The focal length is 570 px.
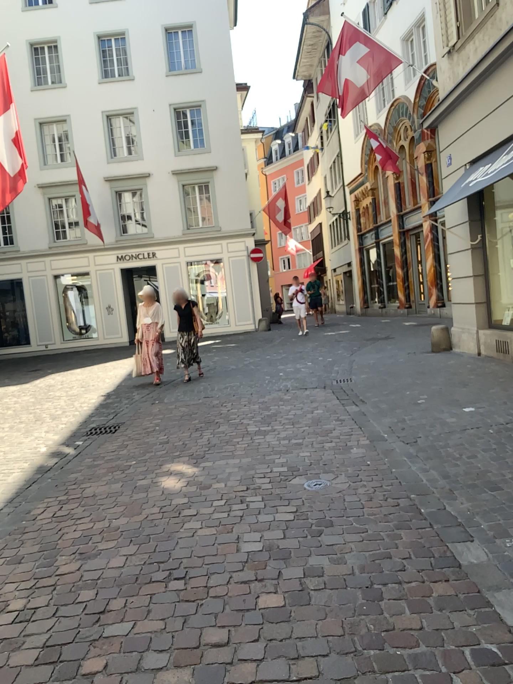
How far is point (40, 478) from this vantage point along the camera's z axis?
4883 mm

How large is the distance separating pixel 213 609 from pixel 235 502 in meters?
1.26

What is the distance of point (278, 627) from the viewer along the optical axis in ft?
7.41

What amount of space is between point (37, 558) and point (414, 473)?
244 centimetres

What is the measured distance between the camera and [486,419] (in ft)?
16.3

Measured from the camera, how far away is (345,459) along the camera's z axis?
14.4 feet

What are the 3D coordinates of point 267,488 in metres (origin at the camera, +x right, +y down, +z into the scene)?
(0.07, 1.01, 3.88)

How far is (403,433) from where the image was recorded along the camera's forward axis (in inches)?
194

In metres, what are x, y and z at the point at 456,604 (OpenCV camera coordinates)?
(0.82, 1.08, 2.35)

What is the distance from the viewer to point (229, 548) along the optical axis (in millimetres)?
3018

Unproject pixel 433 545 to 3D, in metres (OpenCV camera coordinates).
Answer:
(0.88, 1.03, 2.88)

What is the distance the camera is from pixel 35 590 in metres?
2.81

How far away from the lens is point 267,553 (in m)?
2.92

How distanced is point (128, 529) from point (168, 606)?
3.25ft

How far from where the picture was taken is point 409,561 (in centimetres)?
273
